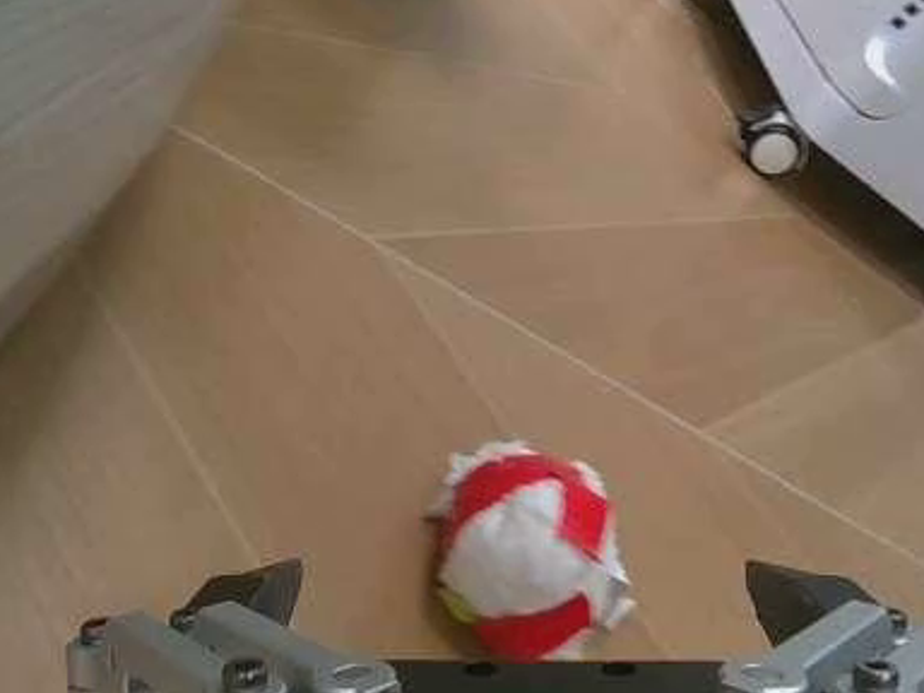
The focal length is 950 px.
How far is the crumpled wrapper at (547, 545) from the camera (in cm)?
29.3
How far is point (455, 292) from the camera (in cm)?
42.9
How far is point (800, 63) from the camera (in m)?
0.876
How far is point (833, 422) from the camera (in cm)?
61.0
